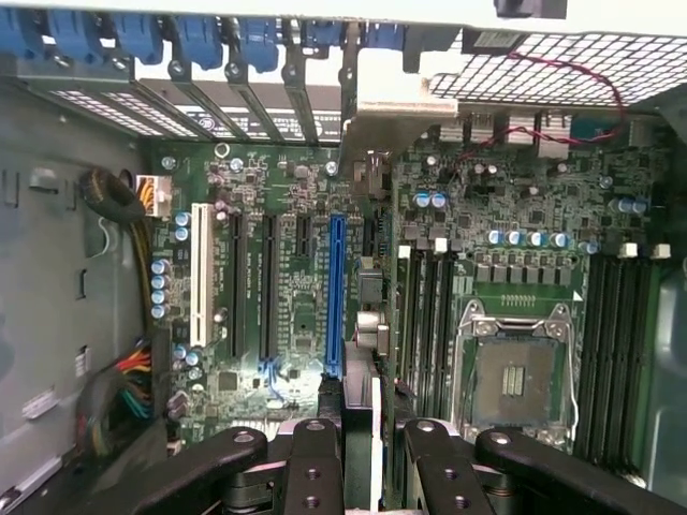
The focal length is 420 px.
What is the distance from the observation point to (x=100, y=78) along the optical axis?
14.8cm

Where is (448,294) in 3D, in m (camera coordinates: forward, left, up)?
(0.262, -0.065, -0.020)

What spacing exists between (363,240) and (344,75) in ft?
0.405

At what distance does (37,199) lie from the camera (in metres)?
0.173

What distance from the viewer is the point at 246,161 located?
258mm

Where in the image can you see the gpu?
(365,323)

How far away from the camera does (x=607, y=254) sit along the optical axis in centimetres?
25.3

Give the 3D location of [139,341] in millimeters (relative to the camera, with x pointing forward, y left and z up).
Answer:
(244, 118, -46)

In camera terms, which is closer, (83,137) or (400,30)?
(400,30)

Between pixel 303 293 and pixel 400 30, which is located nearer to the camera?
pixel 400 30

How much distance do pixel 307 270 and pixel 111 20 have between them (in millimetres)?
161

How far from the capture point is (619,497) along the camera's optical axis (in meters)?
0.079

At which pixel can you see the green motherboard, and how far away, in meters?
(291, 311), 0.265 meters

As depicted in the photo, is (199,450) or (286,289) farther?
(286,289)

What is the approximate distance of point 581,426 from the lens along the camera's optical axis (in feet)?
0.885

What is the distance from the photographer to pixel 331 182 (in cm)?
26.0

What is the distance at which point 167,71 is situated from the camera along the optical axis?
14.9 cm

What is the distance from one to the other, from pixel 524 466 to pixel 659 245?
221 millimetres

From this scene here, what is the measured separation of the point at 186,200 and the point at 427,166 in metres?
0.149
